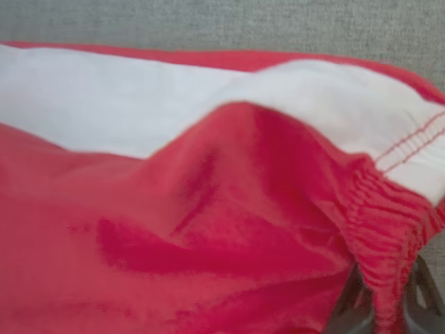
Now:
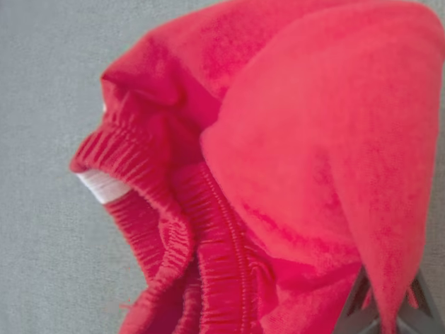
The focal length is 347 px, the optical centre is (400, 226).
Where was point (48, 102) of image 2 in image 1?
out of view
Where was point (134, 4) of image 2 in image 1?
out of view
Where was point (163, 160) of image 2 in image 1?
out of view
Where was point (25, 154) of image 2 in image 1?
out of view
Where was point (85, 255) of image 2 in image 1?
out of view
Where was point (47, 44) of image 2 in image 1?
out of view
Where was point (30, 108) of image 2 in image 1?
out of view
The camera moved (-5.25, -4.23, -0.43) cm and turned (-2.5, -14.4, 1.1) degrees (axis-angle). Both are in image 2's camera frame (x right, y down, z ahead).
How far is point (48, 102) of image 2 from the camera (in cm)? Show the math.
In image 1: out of view, so can't triangulate
Depth ≈ 23.4 cm
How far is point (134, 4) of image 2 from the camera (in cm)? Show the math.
In image 1: out of view, so can't triangulate
Depth ≈ 20.7 cm
